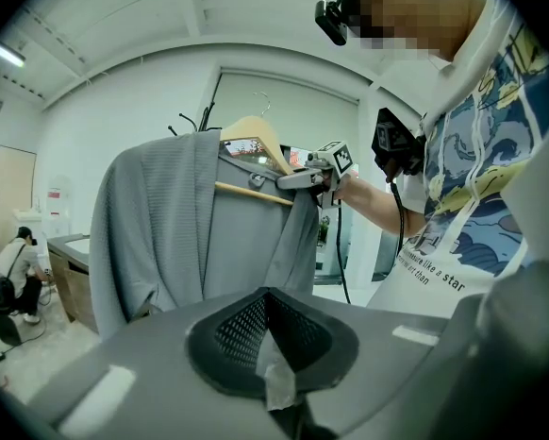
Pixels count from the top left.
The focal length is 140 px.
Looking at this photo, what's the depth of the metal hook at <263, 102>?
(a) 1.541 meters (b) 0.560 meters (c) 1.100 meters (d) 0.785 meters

c

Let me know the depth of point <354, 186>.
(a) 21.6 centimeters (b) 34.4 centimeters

b

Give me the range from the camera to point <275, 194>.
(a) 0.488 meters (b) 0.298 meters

b

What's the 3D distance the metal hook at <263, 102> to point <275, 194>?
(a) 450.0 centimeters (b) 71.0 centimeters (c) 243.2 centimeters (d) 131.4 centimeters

d

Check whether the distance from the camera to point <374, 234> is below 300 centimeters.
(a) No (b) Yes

b

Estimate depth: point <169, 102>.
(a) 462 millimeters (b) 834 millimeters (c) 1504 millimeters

b

